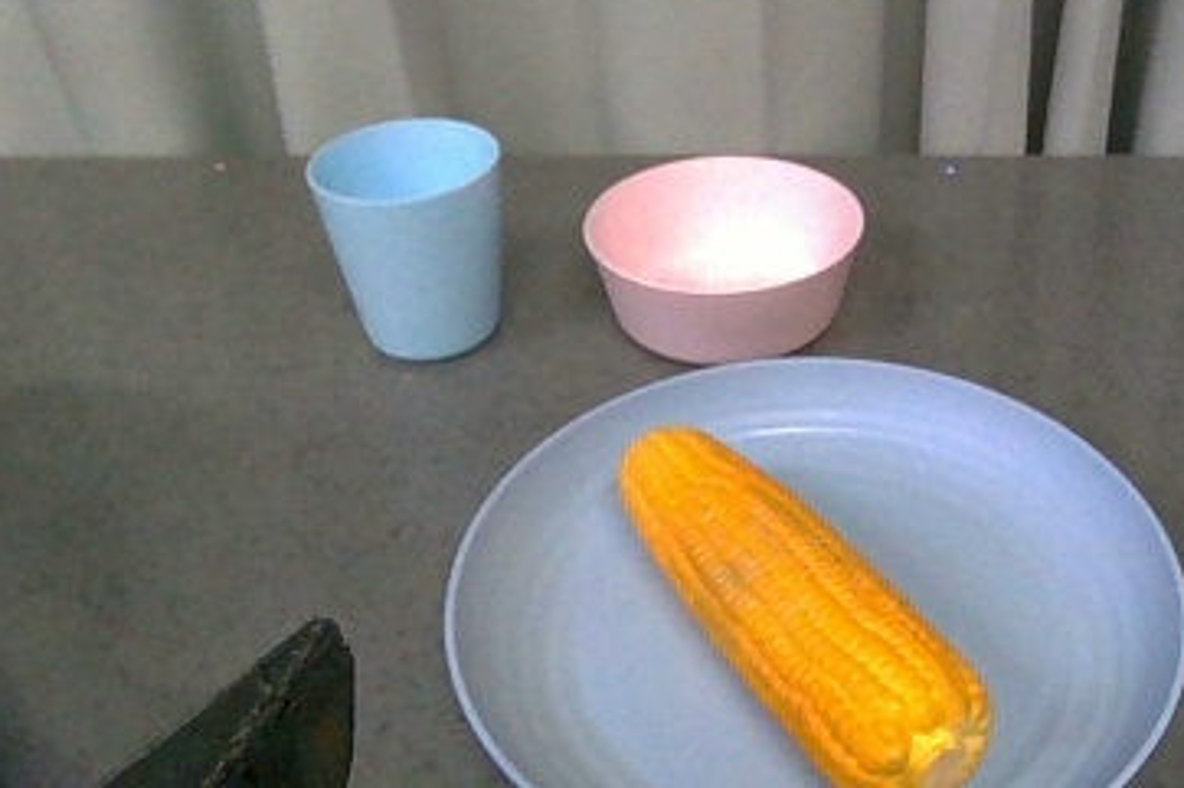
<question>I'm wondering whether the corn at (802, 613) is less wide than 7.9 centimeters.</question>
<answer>yes</answer>
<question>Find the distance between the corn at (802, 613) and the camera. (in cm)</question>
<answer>36.5 centimeters</answer>
